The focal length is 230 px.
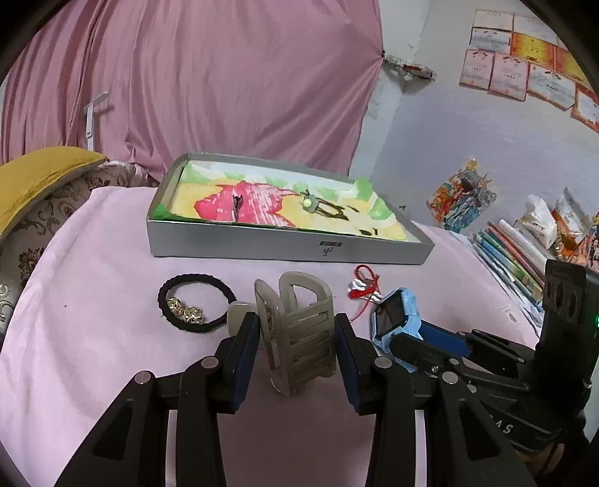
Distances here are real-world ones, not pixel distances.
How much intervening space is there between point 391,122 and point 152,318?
1.547 metres

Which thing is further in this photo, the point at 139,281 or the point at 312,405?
the point at 139,281

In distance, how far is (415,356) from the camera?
125mm

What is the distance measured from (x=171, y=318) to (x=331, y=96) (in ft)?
4.181

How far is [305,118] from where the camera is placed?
104.5 centimetres

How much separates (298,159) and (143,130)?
0.866m

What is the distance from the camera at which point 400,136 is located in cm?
113.1

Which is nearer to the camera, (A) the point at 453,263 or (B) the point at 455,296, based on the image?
(B) the point at 455,296

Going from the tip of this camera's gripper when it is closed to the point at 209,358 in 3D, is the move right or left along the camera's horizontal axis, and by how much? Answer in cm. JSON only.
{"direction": "left", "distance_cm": 3.3}

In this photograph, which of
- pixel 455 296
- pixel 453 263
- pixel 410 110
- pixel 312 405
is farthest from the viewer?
pixel 410 110

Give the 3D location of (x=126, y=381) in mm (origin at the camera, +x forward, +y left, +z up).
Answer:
(92, 97, -69)

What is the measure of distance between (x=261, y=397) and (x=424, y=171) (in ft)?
4.126

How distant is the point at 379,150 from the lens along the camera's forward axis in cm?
128.9

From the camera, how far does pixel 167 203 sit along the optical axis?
0.224 m

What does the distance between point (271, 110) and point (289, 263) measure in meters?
1.083

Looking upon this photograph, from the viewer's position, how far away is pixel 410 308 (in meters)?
0.152

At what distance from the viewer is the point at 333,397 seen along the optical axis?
12.5 cm

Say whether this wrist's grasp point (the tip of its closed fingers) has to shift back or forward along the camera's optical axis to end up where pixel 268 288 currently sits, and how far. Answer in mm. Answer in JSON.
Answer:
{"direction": "back", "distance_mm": 25}

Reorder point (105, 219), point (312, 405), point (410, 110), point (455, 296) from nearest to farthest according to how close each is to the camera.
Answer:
1. point (312, 405)
2. point (105, 219)
3. point (455, 296)
4. point (410, 110)

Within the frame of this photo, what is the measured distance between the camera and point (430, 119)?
2.980ft

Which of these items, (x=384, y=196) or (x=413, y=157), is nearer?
(x=413, y=157)

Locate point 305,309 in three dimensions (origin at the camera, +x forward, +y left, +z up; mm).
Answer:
(99, -4, -21)

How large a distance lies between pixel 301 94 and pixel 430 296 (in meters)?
1.142

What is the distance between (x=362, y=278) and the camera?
0.761 feet

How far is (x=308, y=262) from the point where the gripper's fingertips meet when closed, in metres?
0.102

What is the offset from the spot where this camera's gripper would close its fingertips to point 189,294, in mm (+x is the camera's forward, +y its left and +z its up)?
(26, 78, 11)

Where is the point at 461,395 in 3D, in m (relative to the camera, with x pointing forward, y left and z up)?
(0.053, -0.056, -0.045)
